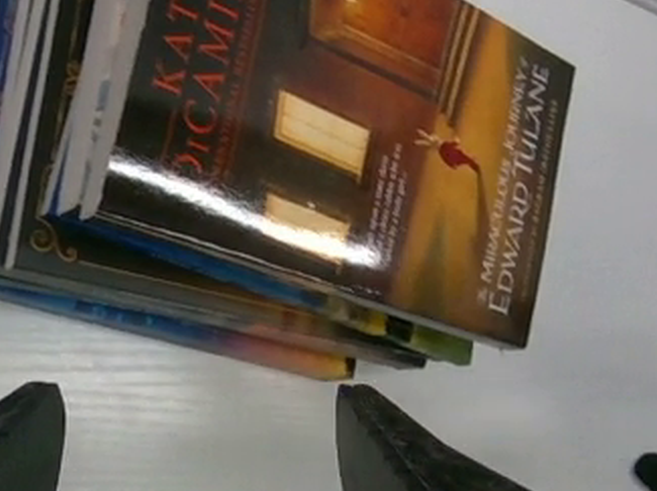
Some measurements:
How far should the end effector advance along its axis to be level with the books at x=263, y=136, in inches? A rough figure will do. Number only.
5
You're trying to reach the books at x=263, y=136. Move left or right?
right
